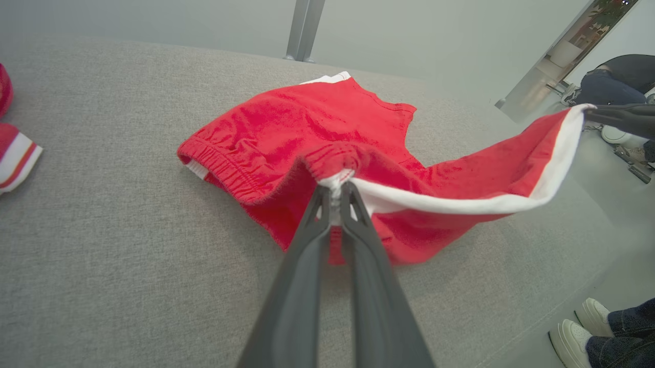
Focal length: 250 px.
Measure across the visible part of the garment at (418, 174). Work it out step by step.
Real size ≈ 28.4 cm
Opposite edges: (181, 143), (556, 193)
Apparent size = sqrt((556 - 181)^2 + (193 - 143)^2) = 378 px
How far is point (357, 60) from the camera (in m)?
0.82
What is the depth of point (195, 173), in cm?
21.6
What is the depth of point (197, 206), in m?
0.20
